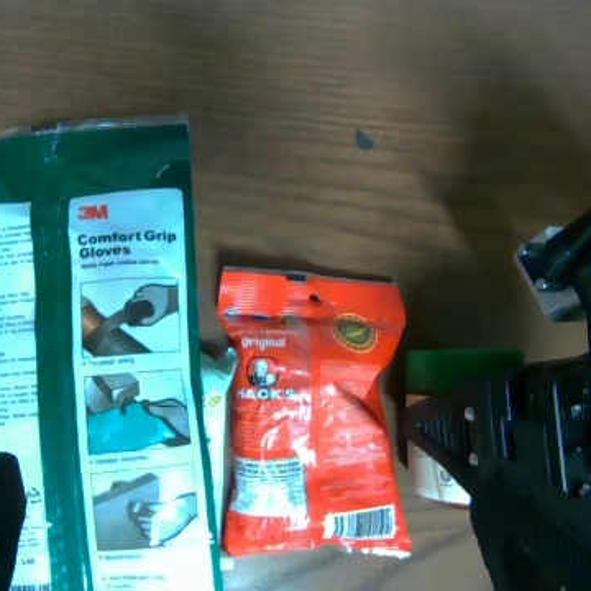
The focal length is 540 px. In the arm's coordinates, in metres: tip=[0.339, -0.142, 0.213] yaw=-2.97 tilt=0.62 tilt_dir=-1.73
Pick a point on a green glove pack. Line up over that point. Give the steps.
Green glove pack: pixel (86, 343)
Going straight down, the gripper lands at: (163, 406)
Offset right in the image ≈ -0.039 m
Offset up in the image ≈ 0.030 m
Image right, in the arm's axes = (cos(yaw), sin(yaw)) = (cos(-2.97), sin(-2.97)) = (-0.985, -0.171)
Image up, in the arm's axes = (-sin(yaw), cos(yaw)) = (0.171, -0.985)
Move = offset right × image right + offset up × image up = -0.039 × (-0.985, -0.171) + 0.030 × (0.171, -0.985) = (0.044, -0.023) m
Target = tip + move = (0.339, -0.142) + (0.044, -0.023) = (0.383, -0.165) m
Length of the move = √(0.044² + (-0.023)²) = 0.050 m
Lined up before the move (within 0.02 m)? 0.050 ≥ 0.02, so no
